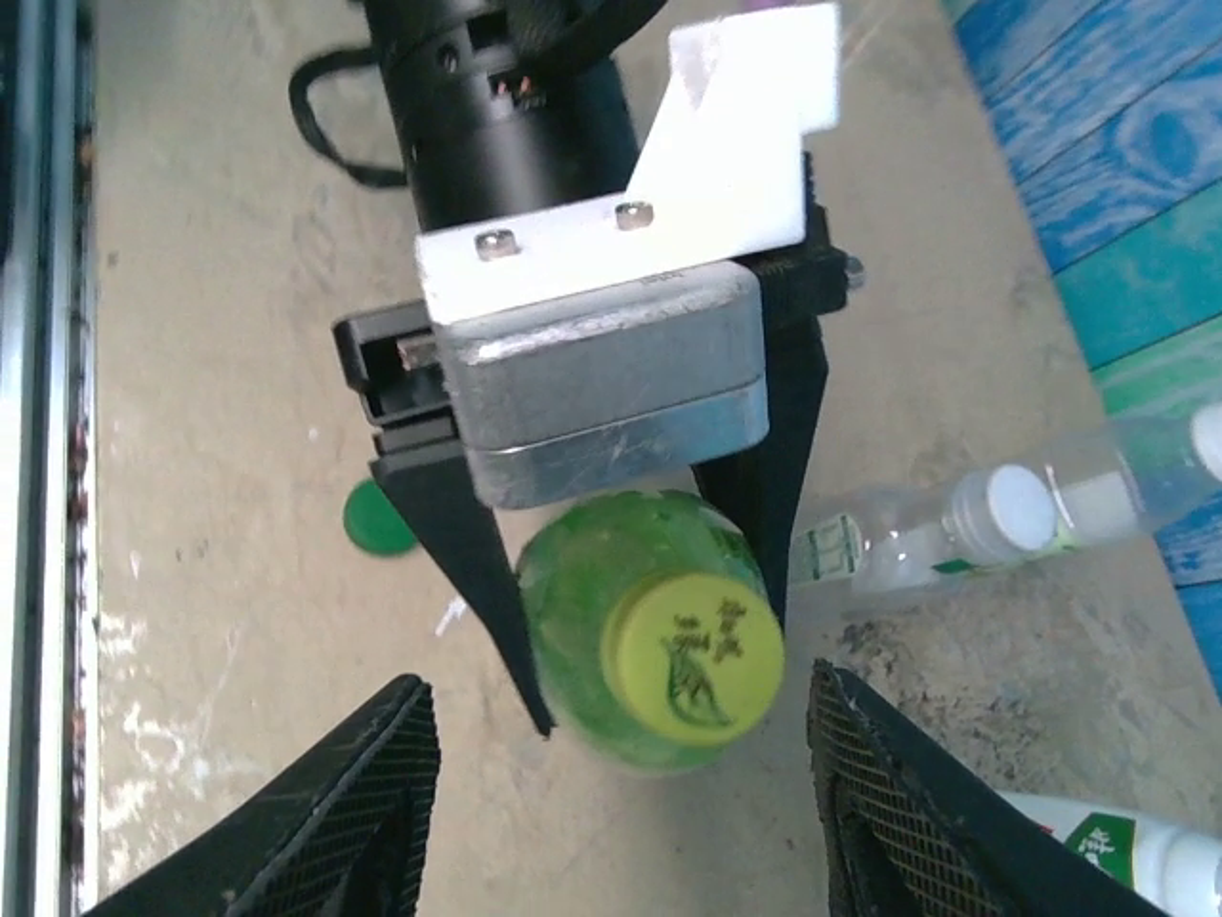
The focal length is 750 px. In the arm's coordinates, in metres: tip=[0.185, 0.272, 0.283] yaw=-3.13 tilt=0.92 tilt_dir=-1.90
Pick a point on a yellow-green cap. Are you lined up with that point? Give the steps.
Yellow-green cap: pixel (694, 658)
Going straight down, the gripper lands at: (377, 732)
Offset right in the image ≈ 0.021 m
Offset up in the image ≈ 0.009 m
Image right, in the arm's axes = (cos(yaw), sin(yaw)) = (cos(-3.13), sin(-3.13)) = (-1.000, -0.012)
Image up, in the arm's axes = (-sin(yaw), cos(yaw)) = (0.012, -1.000)
Move = offset right × image right + offset up × image up = 0.021 × (-1.000, -0.012) + 0.009 × (0.012, -1.000) = (-0.021, -0.009) m
Goal = tip + move = (0.185, 0.272) + (-0.021, -0.009) = (0.164, 0.263) m
Distance to move = √((-0.021)² + (-0.009)²) = 0.023 m
Lined up (within 0.02 m)? 0.023 ≥ 0.02, so no
